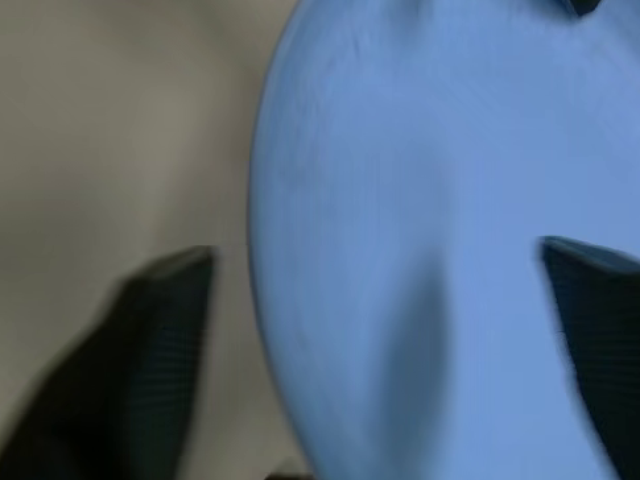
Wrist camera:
Which has the lower depth value, point 595,300 or point 458,402?
A) point 458,402 B) point 595,300
B
distance camera point 317,309
A) 1.3 inches B) 4.3 inches C) 2.4 inches D) 0.7 inches
B
What's the z-distance of point 297,34 from the camera?
A) 4.3 inches B) 7.8 inches
A
Please estimate how far point 458,402 lies from point 486,183.
A) 4.6 inches B) 9.2 inches C) 2.3 inches D) 18.4 inches
C
Let me know the depth of point 486,183.
A) 5.5 inches B) 1.3 inches C) 2.7 inches
A
distance from camera to point 367,98?
A) 10.6 inches B) 5.0 inches C) 2.3 inches
B
Let me know whether point 360,394 is farther from the camera than 3.4 inches.
A) Yes B) No
A
